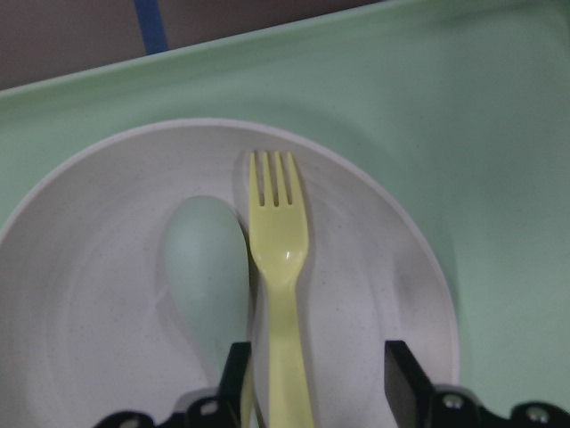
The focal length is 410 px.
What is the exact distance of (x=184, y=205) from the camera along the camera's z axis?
6.91 inches

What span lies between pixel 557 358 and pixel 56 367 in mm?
234

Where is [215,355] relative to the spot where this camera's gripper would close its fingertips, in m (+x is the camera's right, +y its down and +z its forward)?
(-0.042, 0.001, 0.015)

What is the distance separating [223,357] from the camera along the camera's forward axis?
0.576 ft

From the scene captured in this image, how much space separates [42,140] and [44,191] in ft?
0.124

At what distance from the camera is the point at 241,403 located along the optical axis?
0.116 meters

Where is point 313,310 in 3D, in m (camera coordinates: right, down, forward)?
(0.013, 0.043, 0.189)

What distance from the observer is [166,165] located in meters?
0.170

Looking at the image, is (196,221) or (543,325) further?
(543,325)

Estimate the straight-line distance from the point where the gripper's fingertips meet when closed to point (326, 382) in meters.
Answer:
0.040

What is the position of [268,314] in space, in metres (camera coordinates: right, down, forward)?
(-0.008, 0.045, 0.187)

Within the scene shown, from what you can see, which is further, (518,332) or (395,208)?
(518,332)

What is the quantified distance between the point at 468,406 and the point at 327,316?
0.086m

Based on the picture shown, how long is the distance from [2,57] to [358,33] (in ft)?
0.503

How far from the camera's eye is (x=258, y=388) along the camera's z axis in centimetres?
19.1

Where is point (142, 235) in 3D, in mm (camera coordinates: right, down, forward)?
(-63, 9, 181)

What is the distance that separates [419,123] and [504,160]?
0.136ft

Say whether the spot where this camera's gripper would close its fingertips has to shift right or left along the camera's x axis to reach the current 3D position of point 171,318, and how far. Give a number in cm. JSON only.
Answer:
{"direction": "left", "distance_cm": 6.4}

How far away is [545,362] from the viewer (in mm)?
194

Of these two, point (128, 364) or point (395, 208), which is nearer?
point (395, 208)

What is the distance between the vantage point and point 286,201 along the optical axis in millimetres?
171

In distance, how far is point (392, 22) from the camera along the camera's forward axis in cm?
17.4

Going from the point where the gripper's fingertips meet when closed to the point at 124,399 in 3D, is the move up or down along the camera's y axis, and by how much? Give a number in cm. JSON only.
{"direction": "down", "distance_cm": 2.9}

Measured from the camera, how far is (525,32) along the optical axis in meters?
0.176

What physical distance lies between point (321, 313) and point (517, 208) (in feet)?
0.329
